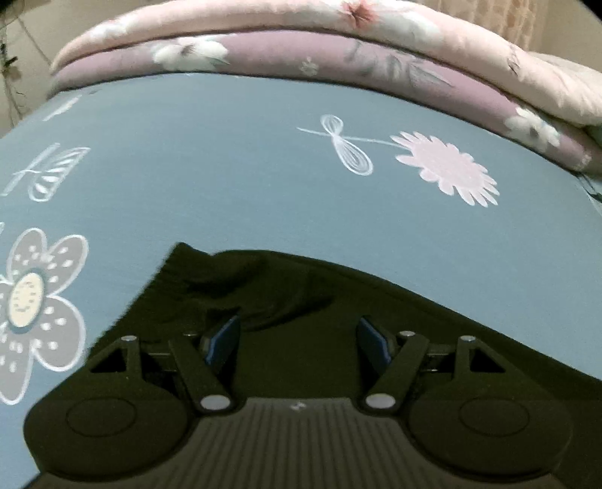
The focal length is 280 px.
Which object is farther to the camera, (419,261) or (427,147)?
(427,147)

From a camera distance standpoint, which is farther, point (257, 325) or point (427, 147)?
point (427, 147)

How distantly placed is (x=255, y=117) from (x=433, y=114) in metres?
0.309

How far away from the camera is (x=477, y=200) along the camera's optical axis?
0.260 meters

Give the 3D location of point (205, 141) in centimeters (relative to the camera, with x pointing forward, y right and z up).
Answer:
(28.7, -10.4, 12.7)

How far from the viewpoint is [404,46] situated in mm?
393

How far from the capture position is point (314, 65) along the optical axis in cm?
43.4

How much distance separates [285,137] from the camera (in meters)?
0.298

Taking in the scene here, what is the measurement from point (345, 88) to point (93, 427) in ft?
1.745

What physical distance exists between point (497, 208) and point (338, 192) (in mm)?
191

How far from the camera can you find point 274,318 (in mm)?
158

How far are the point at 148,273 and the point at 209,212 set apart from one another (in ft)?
0.231

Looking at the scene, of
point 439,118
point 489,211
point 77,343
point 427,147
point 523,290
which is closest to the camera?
point 77,343

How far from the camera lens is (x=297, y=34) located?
420 millimetres

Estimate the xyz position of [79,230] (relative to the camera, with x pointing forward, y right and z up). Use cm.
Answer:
(19.7, -19.7, 2.1)

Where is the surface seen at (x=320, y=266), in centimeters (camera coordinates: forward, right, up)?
(17.6, 1.4, -0.8)

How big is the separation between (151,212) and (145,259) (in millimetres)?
51

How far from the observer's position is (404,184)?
0.259 metres

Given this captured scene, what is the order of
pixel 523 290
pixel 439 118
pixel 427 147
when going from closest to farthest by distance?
pixel 523 290 → pixel 427 147 → pixel 439 118

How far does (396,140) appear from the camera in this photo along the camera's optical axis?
317mm

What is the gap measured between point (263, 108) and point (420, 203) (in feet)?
0.809

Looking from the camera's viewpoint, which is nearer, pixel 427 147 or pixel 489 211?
pixel 489 211

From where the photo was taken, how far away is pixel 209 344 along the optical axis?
9.5 centimetres
